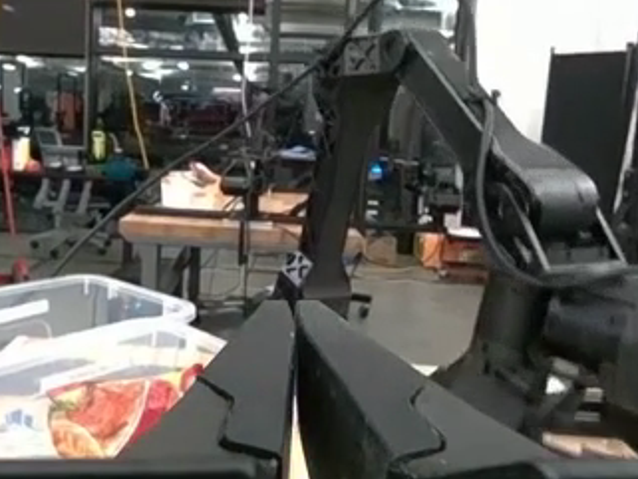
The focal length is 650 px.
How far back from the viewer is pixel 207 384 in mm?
73

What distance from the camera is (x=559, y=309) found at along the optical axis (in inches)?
17.84

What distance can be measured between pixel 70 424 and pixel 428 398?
0.329 m

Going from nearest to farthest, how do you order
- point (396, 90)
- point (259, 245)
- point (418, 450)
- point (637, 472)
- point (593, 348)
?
point (637, 472)
point (418, 450)
point (593, 348)
point (396, 90)
point (259, 245)

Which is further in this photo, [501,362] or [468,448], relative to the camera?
[501,362]

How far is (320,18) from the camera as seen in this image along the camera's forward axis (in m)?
4.680

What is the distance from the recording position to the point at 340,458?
3.06 inches

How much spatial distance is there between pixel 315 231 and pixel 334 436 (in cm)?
62.7

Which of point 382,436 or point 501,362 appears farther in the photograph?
point 501,362

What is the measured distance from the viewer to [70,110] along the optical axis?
14.576 feet

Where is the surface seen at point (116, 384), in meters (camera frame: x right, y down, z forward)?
(-0.118, 0.084, 0.363)

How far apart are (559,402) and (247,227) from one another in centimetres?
148.6

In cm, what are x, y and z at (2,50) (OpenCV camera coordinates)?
(-228.2, -136.6, 432.8)

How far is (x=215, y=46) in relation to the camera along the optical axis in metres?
4.553

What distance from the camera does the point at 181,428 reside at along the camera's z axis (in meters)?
0.063

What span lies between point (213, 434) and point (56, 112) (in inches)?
191.10

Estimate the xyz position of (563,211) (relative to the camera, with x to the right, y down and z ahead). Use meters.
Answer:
(0.165, -0.020, 0.466)

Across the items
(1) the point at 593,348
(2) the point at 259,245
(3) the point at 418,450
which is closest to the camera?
(3) the point at 418,450

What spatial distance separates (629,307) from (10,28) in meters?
4.830

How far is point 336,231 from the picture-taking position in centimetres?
69.9

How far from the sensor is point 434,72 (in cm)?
55.3

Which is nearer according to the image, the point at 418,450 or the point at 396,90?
the point at 418,450
